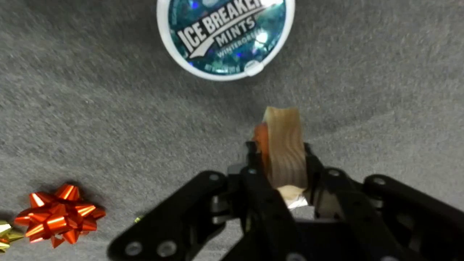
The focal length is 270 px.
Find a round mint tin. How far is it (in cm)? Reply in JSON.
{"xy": [226, 36], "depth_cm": 15.9}
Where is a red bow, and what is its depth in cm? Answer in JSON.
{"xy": [59, 215], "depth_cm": 22.3}
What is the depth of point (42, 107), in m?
0.18
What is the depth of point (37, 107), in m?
0.18
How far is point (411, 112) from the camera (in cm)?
25.5
